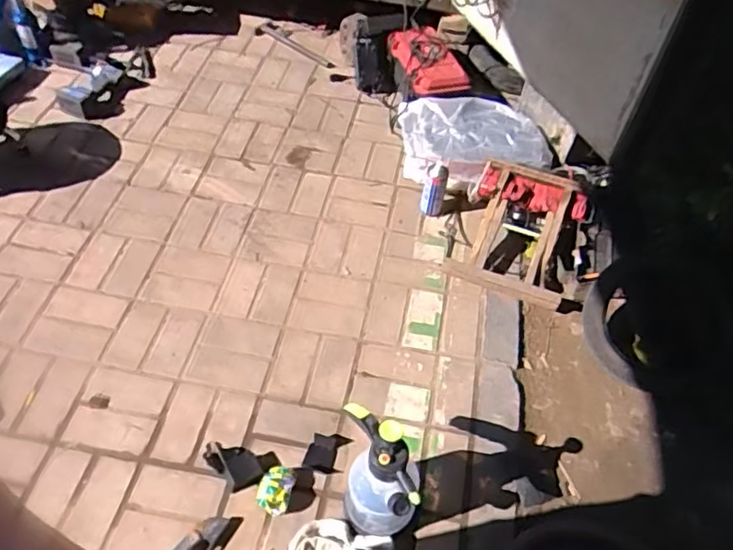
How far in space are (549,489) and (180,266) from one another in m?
1.08

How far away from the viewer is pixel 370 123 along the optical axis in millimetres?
2122

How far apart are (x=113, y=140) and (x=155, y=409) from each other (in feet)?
3.26

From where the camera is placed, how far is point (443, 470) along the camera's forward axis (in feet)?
4.19

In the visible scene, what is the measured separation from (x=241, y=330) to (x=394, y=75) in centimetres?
119.3

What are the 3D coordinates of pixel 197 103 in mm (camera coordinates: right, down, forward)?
(-611, -620, 2154)

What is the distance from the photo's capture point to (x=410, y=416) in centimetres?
135.9

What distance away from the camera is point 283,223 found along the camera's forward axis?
1.74 metres

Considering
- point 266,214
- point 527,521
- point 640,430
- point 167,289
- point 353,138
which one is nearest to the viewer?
point 527,521

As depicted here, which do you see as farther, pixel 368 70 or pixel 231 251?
pixel 368 70

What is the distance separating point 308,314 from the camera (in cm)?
153.7

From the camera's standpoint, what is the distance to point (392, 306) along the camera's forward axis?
5.127 feet

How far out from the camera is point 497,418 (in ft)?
4.48

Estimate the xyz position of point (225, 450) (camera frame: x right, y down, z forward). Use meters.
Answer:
(-0.303, 0.378, 1.271)

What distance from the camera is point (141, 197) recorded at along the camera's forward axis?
177.9 centimetres

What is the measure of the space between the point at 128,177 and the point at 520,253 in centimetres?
120.9

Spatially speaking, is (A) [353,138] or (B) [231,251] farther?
(A) [353,138]

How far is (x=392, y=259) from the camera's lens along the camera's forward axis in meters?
1.68

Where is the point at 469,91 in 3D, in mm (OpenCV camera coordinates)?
(357, -635, 2040)

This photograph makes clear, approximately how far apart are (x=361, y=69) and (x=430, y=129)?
0.54 m

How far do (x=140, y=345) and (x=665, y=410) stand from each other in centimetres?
128.4

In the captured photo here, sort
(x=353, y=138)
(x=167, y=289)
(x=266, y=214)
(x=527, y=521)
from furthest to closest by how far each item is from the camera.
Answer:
(x=353, y=138) > (x=266, y=214) > (x=167, y=289) > (x=527, y=521)

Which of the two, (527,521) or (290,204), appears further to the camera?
(290,204)
